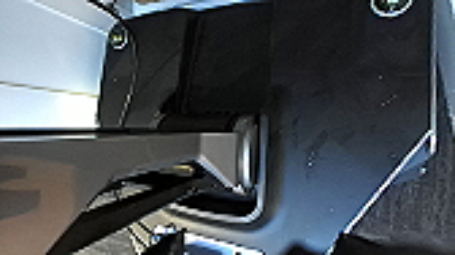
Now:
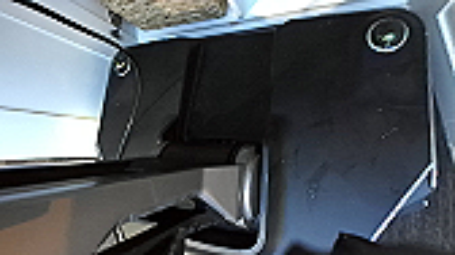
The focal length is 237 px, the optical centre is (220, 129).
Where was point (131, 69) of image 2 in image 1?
[128, 42]
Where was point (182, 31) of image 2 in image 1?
[180, 4]
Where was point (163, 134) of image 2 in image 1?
[161, 107]
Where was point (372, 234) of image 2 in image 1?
[368, 200]
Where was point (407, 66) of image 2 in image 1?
[411, 31]
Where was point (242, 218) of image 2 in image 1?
[240, 185]
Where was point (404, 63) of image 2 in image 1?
[408, 28]
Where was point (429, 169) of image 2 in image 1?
[428, 134]
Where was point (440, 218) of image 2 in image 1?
[437, 188]
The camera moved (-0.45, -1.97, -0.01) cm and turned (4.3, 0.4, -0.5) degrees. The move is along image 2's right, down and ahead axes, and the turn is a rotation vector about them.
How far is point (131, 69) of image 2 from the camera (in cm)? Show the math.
Match in image 1: (128, 42)
Lens distortion: small
With the camera's turn undone = (128, 42) rotated by (-4.3, -0.4, 0.5) degrees = (129, 61)
Disparity in y = 61 - 69 = -8 px, too small to triangulate
Depth ~ 57.9 cm
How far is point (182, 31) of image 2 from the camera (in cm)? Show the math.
Match in image 1: (180, 4)
Lens distortion: small
With the camera's turn undone = (180, 4) rotated by (-4.3, -0.4, 0.5) degrees = (181, 25)
Disparity in y = 25 - 31 = -6 px, too small to triangulate
Depth ~ 75.9 cm
